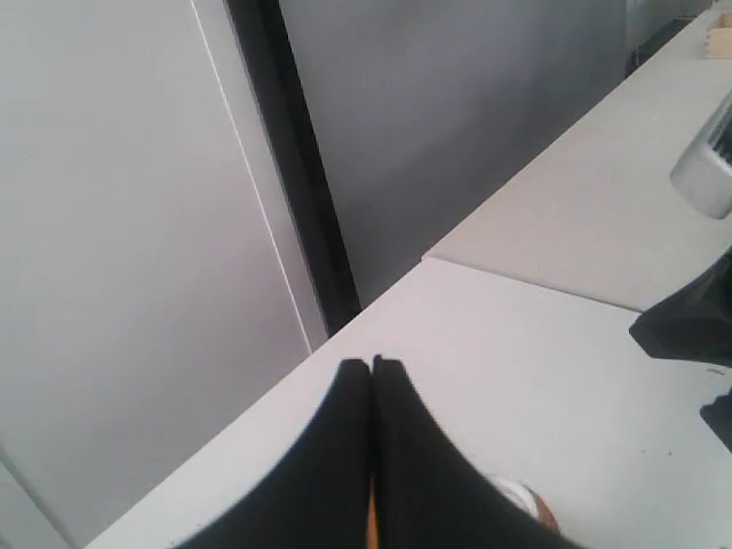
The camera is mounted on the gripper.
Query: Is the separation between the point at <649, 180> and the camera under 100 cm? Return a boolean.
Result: True
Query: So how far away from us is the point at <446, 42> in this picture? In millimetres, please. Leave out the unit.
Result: 1224
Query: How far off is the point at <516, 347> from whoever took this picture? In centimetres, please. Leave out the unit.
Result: 58.3
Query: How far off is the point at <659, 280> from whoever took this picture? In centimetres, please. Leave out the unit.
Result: 62.4
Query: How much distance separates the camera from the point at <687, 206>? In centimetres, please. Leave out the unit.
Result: 73.6
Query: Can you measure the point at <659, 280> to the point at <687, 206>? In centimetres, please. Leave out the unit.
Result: 17.3
